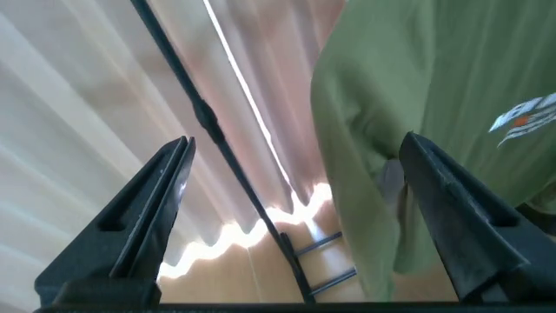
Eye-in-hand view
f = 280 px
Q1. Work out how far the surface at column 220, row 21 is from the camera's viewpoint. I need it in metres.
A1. 0.614 m

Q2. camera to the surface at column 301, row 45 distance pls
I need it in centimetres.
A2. 72.1 cm

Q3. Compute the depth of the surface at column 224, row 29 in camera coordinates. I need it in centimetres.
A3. 62.7 cm

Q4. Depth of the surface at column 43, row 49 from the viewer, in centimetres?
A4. 56.5 cm

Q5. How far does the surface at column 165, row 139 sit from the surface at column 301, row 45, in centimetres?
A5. 45.7 cm

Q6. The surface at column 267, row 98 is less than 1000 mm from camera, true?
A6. yes

